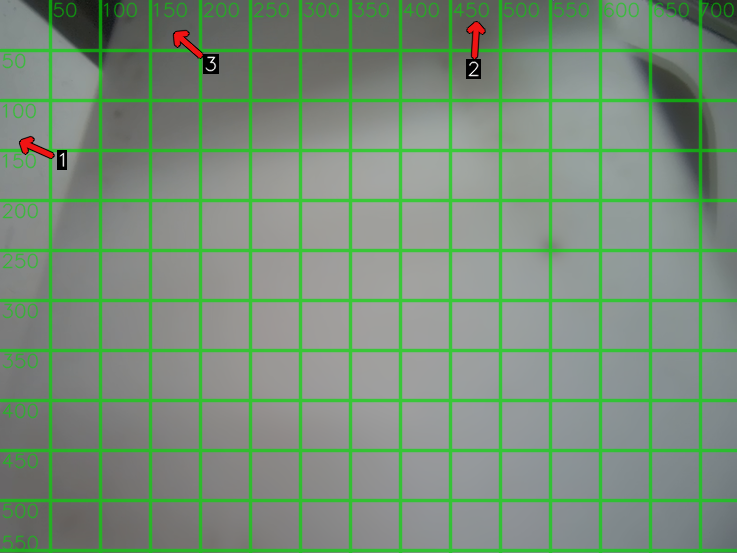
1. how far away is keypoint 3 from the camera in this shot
64 mm
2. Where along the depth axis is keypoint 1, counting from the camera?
198 mm
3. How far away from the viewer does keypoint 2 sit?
59 mm
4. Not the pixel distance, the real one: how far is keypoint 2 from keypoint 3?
63 mm
